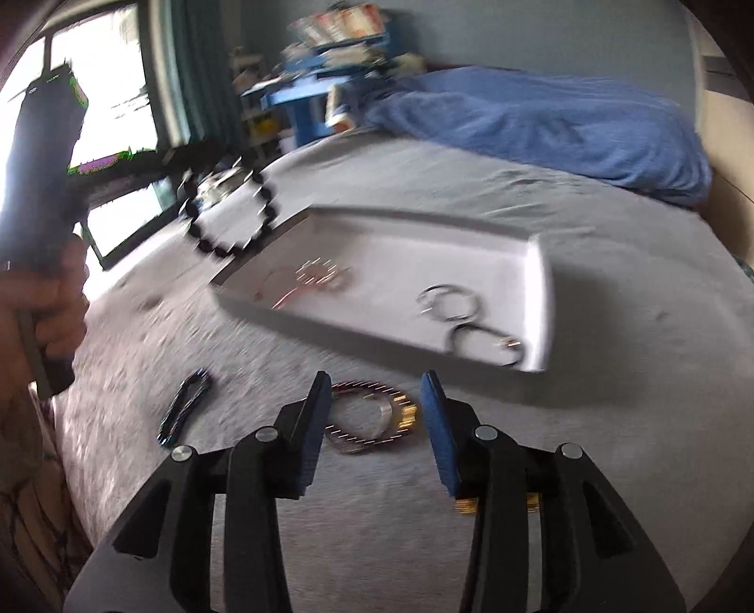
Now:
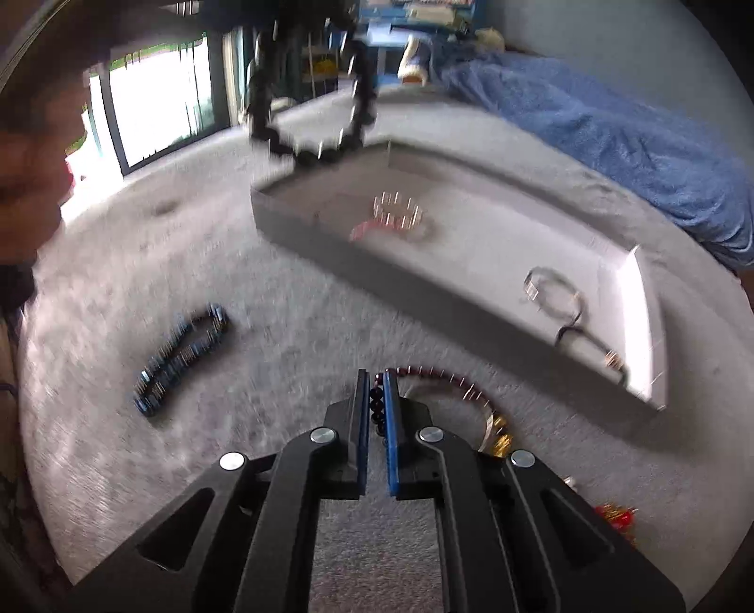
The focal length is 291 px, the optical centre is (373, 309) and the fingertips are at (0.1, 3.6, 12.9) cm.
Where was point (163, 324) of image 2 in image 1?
[168, 387]
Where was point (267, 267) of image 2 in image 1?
[232, 336]
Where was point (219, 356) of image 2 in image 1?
[209, 401]
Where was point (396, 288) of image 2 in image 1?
[310, 334]
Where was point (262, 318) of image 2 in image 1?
[233, 371]
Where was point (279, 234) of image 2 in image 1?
[237, 311]
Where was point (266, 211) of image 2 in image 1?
[223, 297]
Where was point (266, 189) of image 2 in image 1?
[216, 281]
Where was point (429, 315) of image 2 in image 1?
[339, 346]
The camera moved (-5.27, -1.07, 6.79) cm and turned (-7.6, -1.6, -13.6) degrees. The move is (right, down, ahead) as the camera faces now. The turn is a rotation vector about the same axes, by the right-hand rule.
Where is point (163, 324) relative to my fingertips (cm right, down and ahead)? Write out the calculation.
Same point in image 1: (168, 387)
Lens distortion: too large to triangulate
Depth by eye: about 14.6 cm
Right of the camera: about -13.1 cm
Down from the camera: about 1.0 cm
From the fingertips = (right, down, depth) - fingertips = (-13.1, 1.0, 14.6) - (0.1, 3.6, 12.9) = (-13.2, -2.6, 1.7) cm
If I closed now, would that point be between the fingertips? no
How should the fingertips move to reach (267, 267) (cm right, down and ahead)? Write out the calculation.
Same point in image 1: (232, 336)
Lens distortion: too large to triangulate
Depth by eye: about 18.3 cm
Right of the camera: about -7.0 cm
Down from the camera: about -2.8 cm
From the fingertips = (right, down, depth) - fingertips = (-7.0, -2.8, 18.3) - (0.1, 3.6, 12.9) = (-7.1, -6.4, 5.4) cm
If I closed now, would that point be between the fingertips? no
